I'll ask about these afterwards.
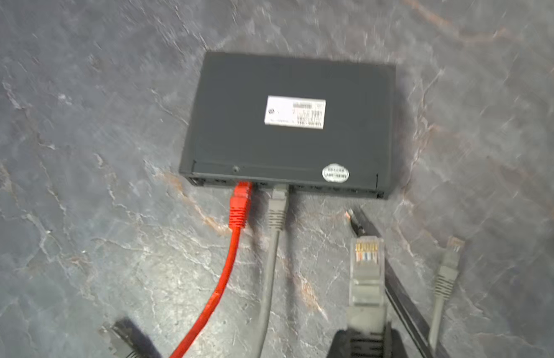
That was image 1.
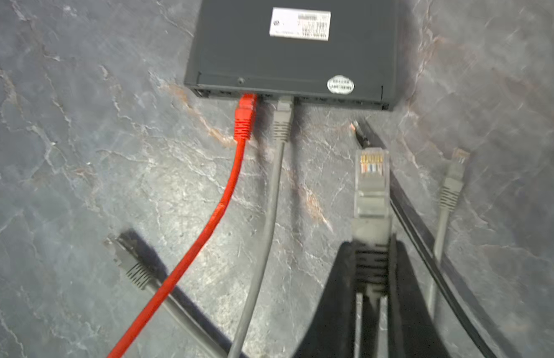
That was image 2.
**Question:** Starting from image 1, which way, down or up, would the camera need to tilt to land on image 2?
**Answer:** down

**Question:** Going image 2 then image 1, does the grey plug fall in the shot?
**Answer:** yes

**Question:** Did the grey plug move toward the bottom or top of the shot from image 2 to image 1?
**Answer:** bottom

